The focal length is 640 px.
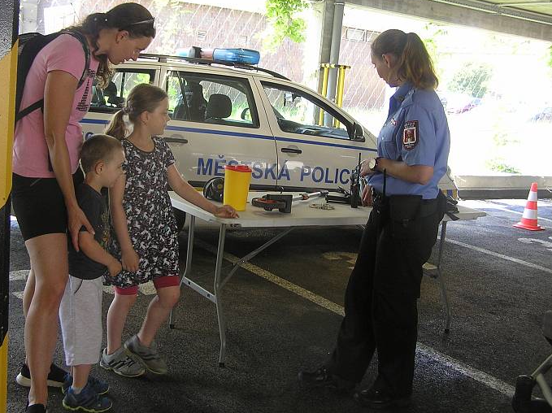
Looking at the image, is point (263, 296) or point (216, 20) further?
point (216, 20)

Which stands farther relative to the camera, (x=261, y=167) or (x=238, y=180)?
(x=261, y=167)

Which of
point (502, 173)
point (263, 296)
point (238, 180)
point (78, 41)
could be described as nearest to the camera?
point (78, 41)

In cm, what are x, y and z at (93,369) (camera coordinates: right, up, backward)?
(-102, -91, -357)

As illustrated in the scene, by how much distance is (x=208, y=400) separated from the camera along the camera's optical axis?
3345 mm

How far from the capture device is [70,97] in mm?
2575

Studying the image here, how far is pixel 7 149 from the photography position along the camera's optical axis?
1.73 metres

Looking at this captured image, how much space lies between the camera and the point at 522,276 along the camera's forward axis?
6542 mm

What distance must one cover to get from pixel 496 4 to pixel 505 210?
4.17 m

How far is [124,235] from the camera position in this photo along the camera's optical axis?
3115 mm

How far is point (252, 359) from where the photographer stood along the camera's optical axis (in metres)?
3.91

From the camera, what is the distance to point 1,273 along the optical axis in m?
1.77

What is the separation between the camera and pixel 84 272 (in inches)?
114

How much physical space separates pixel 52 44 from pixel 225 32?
8.39 meters

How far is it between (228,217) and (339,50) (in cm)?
728

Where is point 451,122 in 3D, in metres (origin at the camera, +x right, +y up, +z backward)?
(3.81, 1.83, -13.85)

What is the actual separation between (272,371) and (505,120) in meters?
12.4

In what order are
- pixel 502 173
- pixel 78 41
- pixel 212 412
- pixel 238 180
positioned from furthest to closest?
pixel 502 173, pixel 238 180, pixel 212 412, pixel 78 41

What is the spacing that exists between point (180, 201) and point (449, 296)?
2.78 m

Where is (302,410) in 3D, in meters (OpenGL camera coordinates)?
(0.14, -1.07, -3.35)

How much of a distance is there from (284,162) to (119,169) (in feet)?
12.0

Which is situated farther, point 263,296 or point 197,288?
point 263,296

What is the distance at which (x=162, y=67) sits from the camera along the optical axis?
613cm
